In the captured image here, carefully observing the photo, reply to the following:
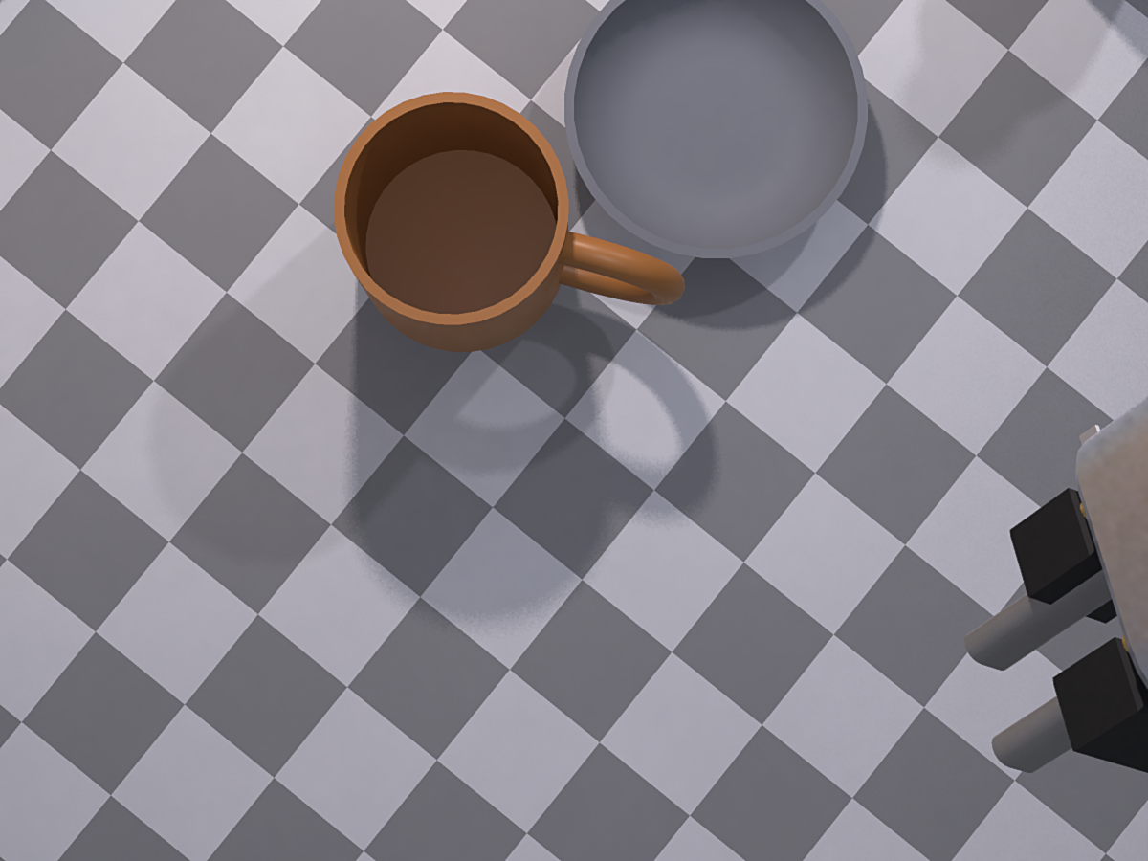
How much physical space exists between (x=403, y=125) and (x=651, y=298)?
0.295 ft

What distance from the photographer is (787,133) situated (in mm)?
727

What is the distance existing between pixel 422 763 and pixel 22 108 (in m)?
0.240

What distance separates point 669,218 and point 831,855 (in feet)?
0.664

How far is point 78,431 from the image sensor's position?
0.724 meters

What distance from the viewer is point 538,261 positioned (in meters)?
0.724

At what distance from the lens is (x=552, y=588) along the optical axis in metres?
0.722

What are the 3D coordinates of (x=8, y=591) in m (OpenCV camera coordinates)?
(-0.175, 0.050, 0.721)

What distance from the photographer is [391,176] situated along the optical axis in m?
0.720

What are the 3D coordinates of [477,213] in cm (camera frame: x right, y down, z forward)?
(-3.0, -6.7, 72.5)

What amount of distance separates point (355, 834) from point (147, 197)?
208 mm

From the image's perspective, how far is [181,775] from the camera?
71.7 cm

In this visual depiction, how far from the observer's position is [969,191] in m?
0.731

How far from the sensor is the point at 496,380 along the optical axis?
0.726 meters

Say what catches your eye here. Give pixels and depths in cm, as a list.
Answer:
- mug (473, 226): 72.5 cm
